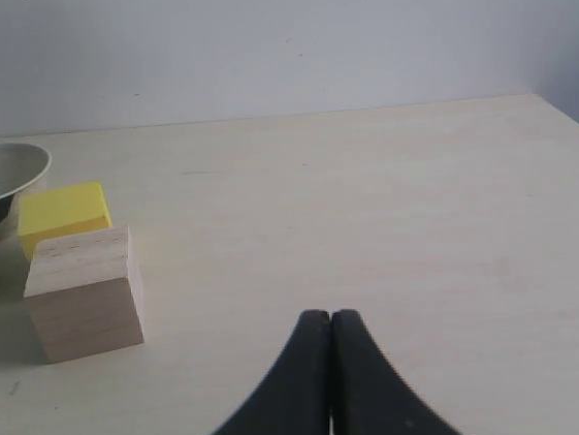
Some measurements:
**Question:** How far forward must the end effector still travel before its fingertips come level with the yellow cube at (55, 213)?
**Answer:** 26 centimeters

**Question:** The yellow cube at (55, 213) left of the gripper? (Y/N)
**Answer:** Y

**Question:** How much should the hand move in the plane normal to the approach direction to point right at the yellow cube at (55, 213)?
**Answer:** 20 centimeters left and 7 centimeters down

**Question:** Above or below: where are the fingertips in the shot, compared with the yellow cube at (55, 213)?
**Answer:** below

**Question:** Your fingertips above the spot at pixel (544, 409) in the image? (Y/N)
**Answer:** Y

